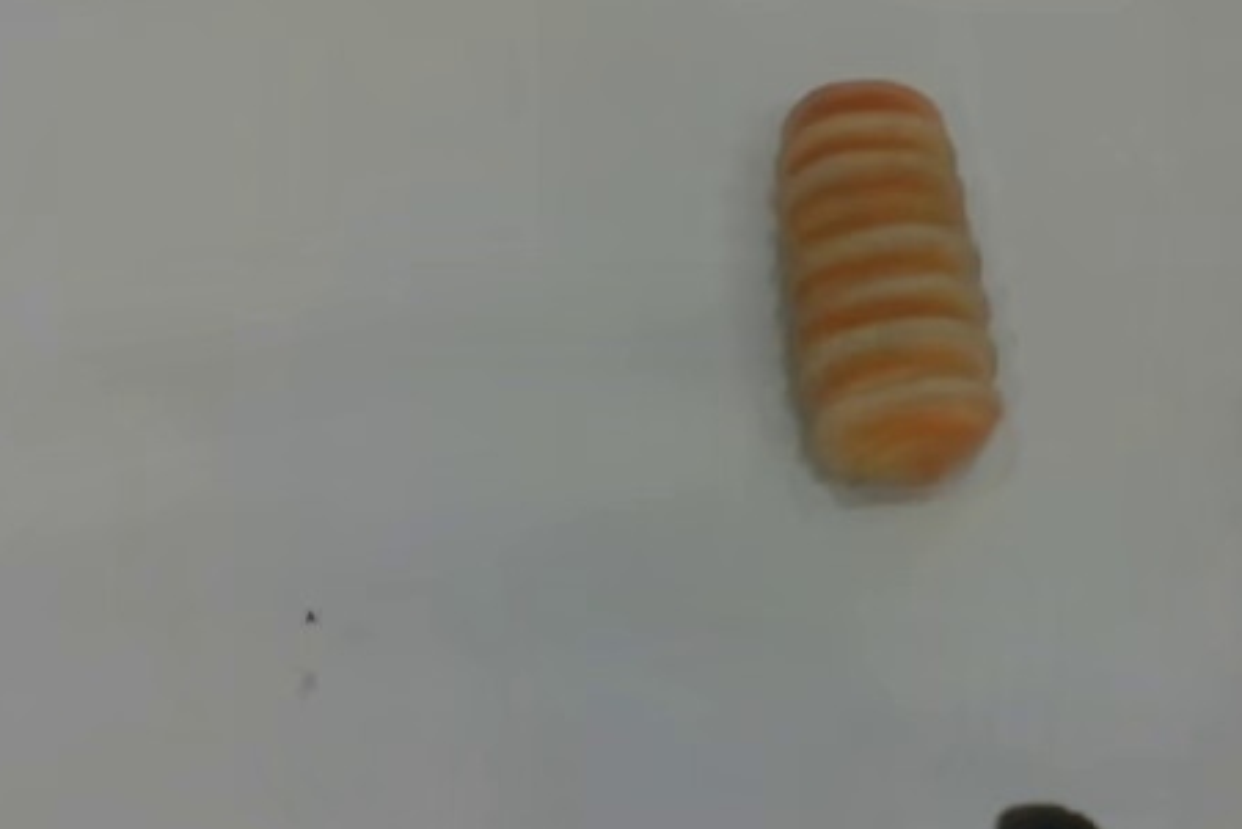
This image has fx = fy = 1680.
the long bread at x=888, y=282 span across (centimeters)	6.5
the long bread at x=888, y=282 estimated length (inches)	5.5
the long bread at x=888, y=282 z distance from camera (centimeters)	52.3
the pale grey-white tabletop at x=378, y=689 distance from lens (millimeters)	499
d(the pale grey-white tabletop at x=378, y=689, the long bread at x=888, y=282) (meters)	0.198
